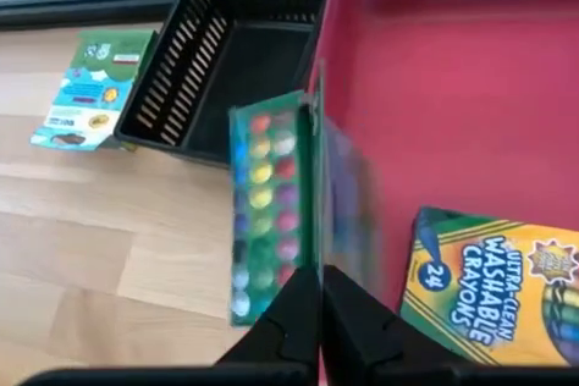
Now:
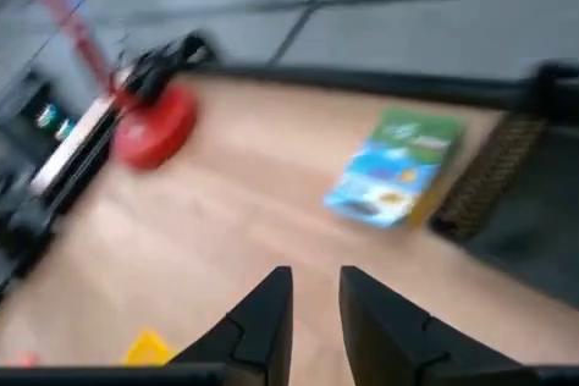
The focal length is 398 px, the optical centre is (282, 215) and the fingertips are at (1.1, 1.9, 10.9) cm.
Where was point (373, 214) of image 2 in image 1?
[83, 141]
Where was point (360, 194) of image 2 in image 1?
[70, 125]
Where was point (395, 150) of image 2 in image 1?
[95, 73]
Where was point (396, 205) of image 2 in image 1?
[104, 126]
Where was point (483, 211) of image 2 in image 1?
[186, 111]
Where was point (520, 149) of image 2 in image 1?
[206, 46]
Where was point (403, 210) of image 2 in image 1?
[111, 129]
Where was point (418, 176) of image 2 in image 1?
[118, 93]
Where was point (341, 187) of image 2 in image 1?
[49, 122]
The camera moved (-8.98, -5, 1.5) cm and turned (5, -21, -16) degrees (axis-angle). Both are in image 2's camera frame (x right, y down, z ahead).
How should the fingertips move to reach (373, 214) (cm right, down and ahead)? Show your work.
Match in image 1: (83, 141)
Lens distortion: small
Without the rotation = (83, 141) rotated by (-5, 21, 16) degrees = (263, 154)
Shift in x = 263 - 373 = -110 px
Pixels from centre = 263 - 282 = -19 px
Depth = (focal length * move right - pixels from centre * move ahead) / shift = (398 * (-8.98) - (-19) * 1.5) / (-110) = (-3574.04 - (-28.5)) / (-110) = -3545.54 / (-110) = 32.2 cm
Right of the camera = (x - centre x) * depth / focal length = (373 - 282) * 32.2 / 398 = 7.4 cm
Down from the camera = (y - centre y) * depth / focal length = (214 - 215) * 32.2 / 398 = -0.1 cm
Offset = (right, down, depth) - fingertips = (7.4, -0.1, 32.2) - (1.1, 1.9, 10.9) = (6.3, -2.0, 21.3) cm
If I closed now, would that point be between the fingertips? no
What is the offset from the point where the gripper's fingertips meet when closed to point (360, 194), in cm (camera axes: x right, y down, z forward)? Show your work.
Match in image 1: (70, 125)
Lens distortion: small
Without the rotation = (70, 125) rotated by (-5, 21, 16) degrees = (257, 139)
Shift in x = 257 - 360 = -103 px
Pixels from centre = 257 - 282 = -25 px
Depth = (focal length * move right - pixels from centre * move ahead) / shift = (398 * (-8.98) - (-25) * 1.5) / (-103) = (-3574.04 - (-37.5)) / (-103) = -3536.54 / (-103) = 34.3 cm
Right of the camera = (x - centre x) * depth / focal length = (360 - 282) * 34.3 / 398 = 6.7 cm
Down from the camera = (y - centre y) * depth / focal length = (194 - 215) * 34.3 / 398 = -1.8 cm
Offset = (right, down, depth) - fingertips = (6.7, -1.8, 34.3) - (1.1, 1.9, 10.9) = (5.6, -3.7, 23.4) cm
If I closed now, would that point be between the fingertips? no
